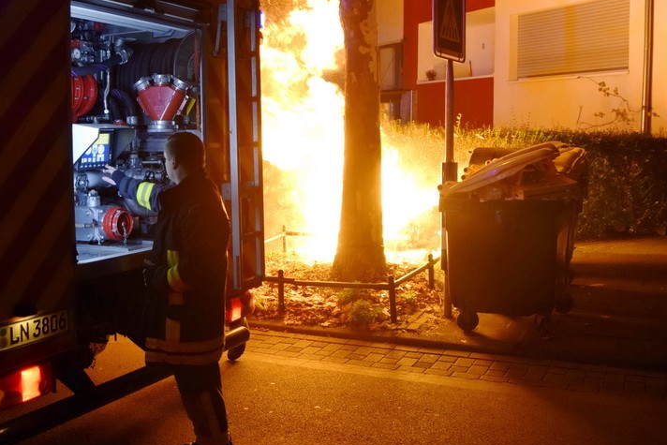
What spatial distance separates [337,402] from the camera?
528 centimetres

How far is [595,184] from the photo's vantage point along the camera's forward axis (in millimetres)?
12719

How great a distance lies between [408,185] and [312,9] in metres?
7.93

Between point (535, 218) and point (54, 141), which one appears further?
point (535, 218)

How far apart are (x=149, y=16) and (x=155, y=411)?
245 centimetres

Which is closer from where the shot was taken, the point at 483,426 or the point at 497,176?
the point at 483,426

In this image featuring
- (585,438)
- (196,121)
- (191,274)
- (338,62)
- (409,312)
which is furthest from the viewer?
(338,62)

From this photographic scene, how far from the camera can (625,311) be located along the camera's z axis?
7708 millimetres

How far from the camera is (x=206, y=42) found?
196 inches

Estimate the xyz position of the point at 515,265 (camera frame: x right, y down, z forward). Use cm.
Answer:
(149, 35, 664)

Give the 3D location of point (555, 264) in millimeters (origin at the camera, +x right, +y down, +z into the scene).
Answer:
(1787, 339, 6578)

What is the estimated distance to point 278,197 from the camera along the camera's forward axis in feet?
44.7

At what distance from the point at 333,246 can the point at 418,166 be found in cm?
235

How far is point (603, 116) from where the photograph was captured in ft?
49.5

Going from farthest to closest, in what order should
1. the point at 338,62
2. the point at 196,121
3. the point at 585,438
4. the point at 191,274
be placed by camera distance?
the point at 338,62 > the point at 196,121 > the point at 585,438 > the point at 191,274

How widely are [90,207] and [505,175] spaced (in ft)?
10.6

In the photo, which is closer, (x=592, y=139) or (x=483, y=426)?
(x=483, y=426)

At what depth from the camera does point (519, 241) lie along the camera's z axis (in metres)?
6.60

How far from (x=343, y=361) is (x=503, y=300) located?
1457mm

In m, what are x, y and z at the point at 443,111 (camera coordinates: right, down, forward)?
(2.74, -2.79, 20.11)

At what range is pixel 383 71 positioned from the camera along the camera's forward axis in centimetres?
2280

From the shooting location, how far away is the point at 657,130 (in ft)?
47.1

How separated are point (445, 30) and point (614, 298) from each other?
330 centimetres
